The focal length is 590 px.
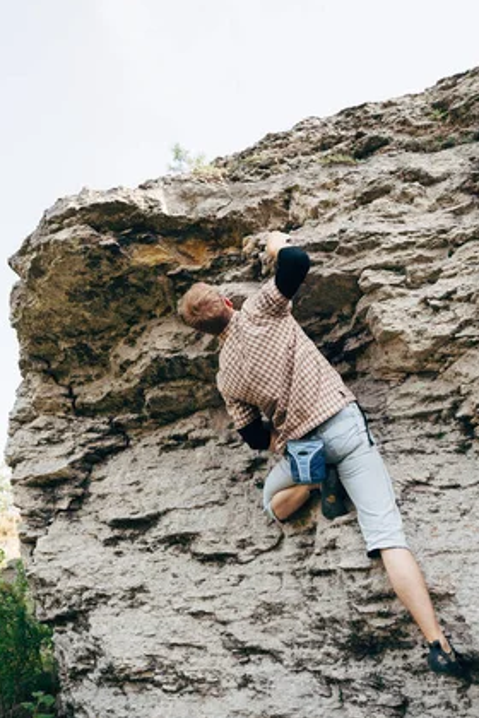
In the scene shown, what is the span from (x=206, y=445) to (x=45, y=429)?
177cm

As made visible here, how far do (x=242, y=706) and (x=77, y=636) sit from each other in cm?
163

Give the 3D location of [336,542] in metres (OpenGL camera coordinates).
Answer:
(0.70, -1.32, -4.18)

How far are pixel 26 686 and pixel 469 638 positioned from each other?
14.0 ft

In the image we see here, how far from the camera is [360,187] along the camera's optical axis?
5340 millimetres

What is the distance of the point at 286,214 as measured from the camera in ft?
18.1

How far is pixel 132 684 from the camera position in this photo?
455cm

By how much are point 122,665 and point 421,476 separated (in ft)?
8.98

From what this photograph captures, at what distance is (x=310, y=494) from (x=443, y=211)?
105 inches

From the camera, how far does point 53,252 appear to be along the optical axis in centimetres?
558

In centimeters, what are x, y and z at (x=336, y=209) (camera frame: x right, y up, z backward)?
(87, 134, -533)

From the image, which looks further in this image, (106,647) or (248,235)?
(248,235)

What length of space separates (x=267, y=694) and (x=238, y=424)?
1.91 m

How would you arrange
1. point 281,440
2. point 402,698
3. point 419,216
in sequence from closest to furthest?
point 402,698 → point 281,440 → point 419,216

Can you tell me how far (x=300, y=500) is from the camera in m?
4.48

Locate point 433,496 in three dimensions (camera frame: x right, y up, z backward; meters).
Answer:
(1.38, -0.98, -4.11)

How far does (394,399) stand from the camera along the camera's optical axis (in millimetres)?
4703

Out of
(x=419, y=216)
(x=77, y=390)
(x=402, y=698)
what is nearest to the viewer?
(x=402, y=698)

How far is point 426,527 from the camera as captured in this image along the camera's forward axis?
3980 millimetres

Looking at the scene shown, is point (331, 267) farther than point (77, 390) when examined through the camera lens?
No

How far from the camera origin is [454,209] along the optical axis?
16.4 feet

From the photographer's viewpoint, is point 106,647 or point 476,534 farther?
point 106,647

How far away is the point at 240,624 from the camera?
14.4 feet
